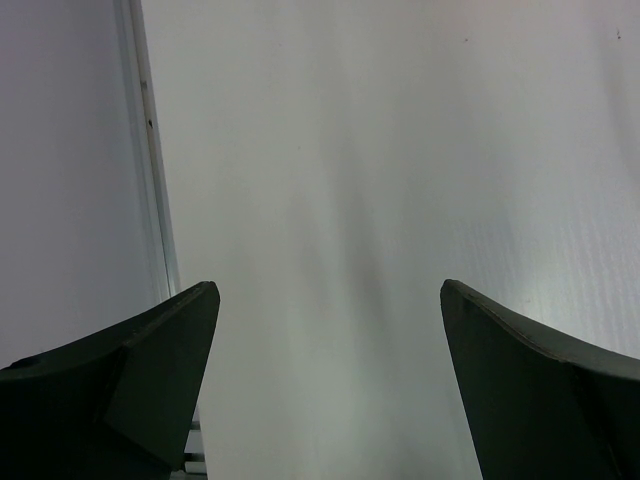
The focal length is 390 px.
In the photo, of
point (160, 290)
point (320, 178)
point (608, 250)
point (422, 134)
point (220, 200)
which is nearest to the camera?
point (608, 250)

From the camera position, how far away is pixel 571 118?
0.769ft

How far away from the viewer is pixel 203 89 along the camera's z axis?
0.34m

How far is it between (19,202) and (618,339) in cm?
42.7

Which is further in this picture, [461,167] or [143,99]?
[143,99]

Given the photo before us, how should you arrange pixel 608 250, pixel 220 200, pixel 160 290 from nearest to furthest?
pixel 608 250 → pixel 220 200 → pixel 160 290

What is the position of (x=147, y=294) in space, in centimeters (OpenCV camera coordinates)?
(-17.6, 5.3, 38.4)

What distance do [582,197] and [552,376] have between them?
20.1cm

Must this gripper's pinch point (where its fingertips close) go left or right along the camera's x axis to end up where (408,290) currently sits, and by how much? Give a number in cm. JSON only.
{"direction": "right", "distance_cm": 5.7}

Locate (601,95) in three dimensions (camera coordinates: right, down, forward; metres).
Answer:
(0.164, -0.086, 0.229)

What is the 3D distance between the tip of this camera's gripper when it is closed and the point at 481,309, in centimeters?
5.9

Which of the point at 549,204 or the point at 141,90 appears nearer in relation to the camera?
the point at 549,204

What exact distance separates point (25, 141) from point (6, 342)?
159 millimetres

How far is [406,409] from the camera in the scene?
272 mm

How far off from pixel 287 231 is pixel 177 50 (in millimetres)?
197

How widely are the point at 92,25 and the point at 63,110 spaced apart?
0.11 meters

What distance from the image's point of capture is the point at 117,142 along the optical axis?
38.7 centimetres

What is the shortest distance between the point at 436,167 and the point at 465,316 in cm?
16.4

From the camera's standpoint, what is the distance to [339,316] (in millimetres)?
290

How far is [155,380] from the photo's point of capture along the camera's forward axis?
0.321ft

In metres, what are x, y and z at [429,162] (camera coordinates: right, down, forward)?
(0.071, -0.053, 0.266)

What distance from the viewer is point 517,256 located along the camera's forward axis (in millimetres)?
246

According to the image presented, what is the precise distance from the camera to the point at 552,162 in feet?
0.78

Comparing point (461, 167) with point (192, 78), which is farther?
point (192, 78)

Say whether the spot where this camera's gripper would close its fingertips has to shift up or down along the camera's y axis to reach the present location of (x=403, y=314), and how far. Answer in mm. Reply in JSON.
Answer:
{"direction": "down", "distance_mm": 32}

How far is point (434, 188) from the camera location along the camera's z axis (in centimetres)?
26.5

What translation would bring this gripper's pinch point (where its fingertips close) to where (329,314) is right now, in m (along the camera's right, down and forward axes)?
(0.002, 0.036, 0.144)
